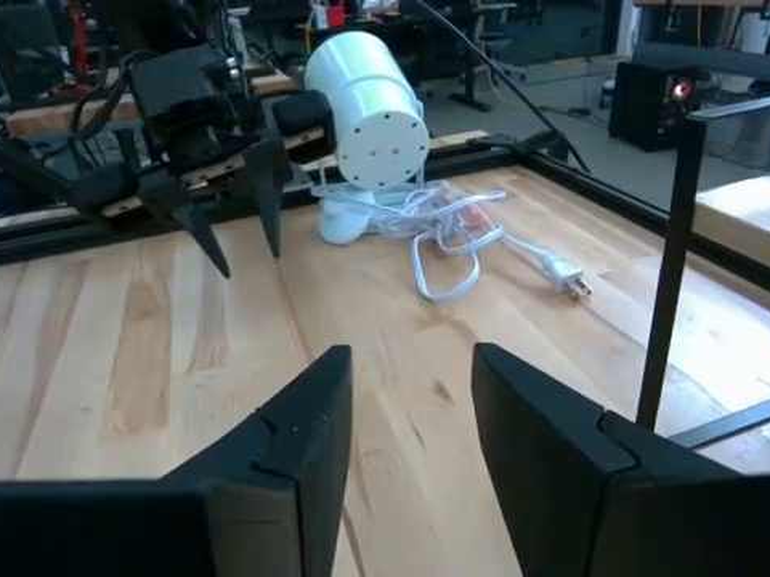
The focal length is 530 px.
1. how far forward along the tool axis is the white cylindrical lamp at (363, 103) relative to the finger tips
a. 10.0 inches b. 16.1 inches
b
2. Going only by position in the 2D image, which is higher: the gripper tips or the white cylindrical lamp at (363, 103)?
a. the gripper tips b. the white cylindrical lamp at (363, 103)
b
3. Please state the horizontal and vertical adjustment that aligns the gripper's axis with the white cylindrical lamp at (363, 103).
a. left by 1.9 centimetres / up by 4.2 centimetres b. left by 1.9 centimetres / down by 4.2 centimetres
a
